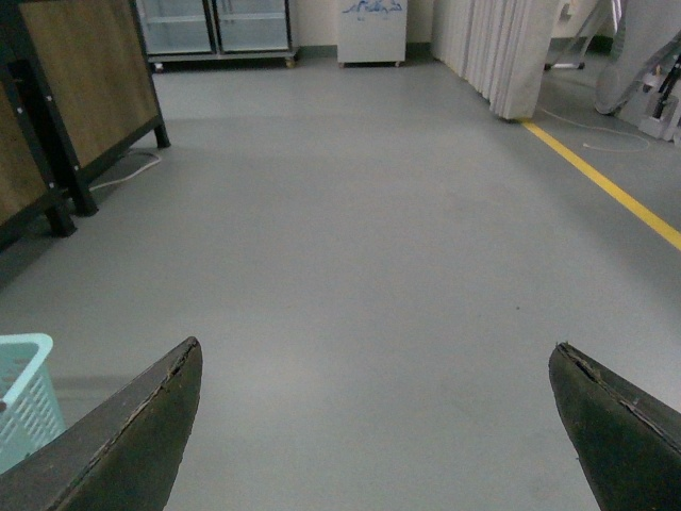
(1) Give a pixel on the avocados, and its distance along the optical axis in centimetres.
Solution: I don't see the avocados anywhere in the frame.
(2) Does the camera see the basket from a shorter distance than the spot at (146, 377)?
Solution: no
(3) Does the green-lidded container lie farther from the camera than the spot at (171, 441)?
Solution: I can't find the green-lidded container in this picture.
